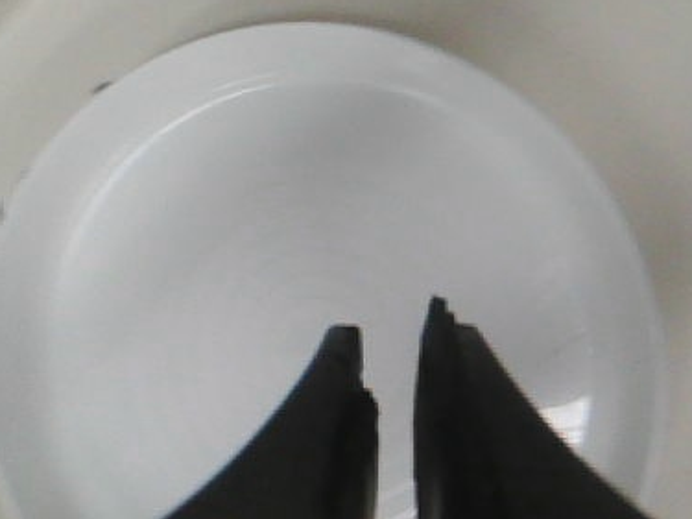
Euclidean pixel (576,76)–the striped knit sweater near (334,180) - can't see any striped knit sweater
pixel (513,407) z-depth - 3.9 inches
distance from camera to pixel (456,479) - 3.8 inches
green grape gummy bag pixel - not visible
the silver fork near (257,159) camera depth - can't see any silver fork
